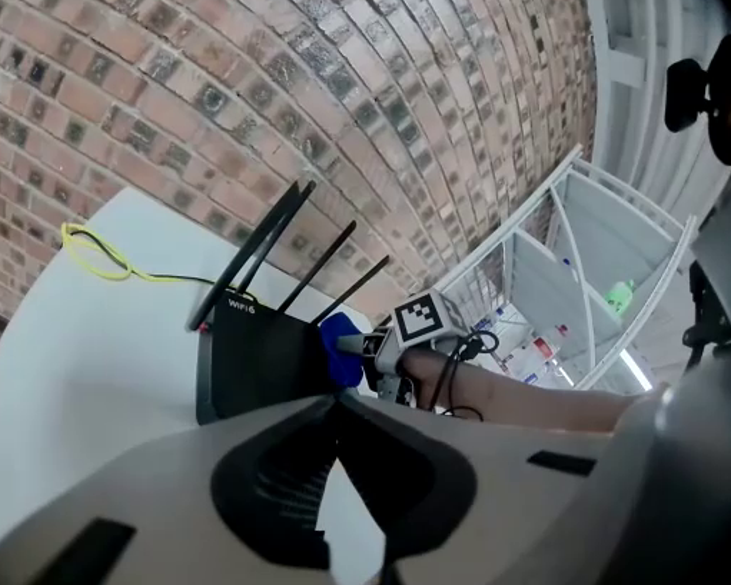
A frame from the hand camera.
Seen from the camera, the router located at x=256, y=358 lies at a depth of 23.4 cm.
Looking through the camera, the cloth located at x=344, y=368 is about 33.2 cm away.
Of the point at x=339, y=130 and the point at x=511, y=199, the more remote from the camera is the point at x=511, y=199.
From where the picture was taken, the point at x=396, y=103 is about 37.4 cm away.
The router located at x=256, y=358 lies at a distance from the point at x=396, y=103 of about 54.6 cm.
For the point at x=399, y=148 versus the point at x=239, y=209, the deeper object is the point at x=399, y=148.
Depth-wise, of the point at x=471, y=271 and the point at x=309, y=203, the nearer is the point at x=309, y=203.
